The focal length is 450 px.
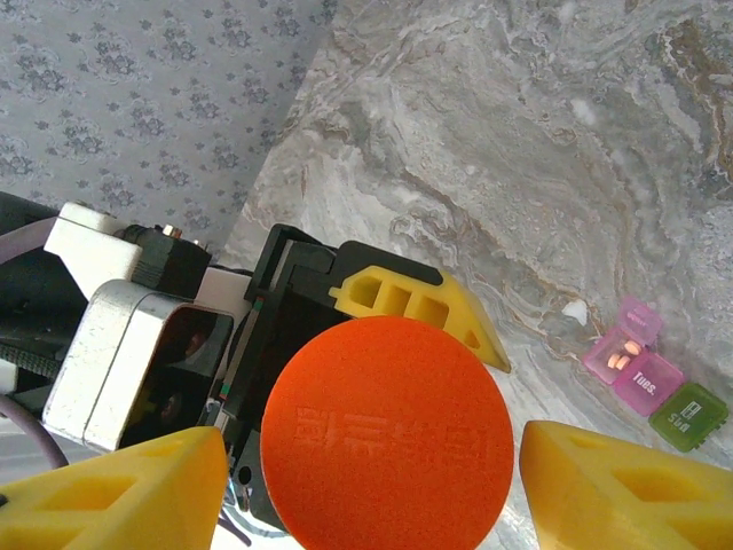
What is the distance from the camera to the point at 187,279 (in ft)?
0.436

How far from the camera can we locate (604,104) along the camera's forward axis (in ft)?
1.270

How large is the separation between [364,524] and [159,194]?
0.713 meters

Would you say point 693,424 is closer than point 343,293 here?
No

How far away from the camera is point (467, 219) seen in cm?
45.3

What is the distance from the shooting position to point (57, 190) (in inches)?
23.79

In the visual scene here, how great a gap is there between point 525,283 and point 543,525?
33.9 cm

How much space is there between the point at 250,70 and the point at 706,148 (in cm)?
61.1

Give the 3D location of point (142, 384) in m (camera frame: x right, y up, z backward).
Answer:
(-0.055, -0.026, -0.108)

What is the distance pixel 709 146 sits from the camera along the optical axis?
0.331 metres

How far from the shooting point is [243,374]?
16.9 centimetres

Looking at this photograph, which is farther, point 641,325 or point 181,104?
point 181,104

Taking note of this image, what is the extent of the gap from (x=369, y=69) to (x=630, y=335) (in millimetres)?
460

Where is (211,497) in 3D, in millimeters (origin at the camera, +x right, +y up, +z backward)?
(-31, -43, -86)

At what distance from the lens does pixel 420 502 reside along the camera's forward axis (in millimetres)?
81

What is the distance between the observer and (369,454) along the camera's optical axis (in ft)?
0.274

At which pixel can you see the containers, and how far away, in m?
(653, 384), 0.306 m

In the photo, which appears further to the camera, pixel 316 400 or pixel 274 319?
pixel 274 319
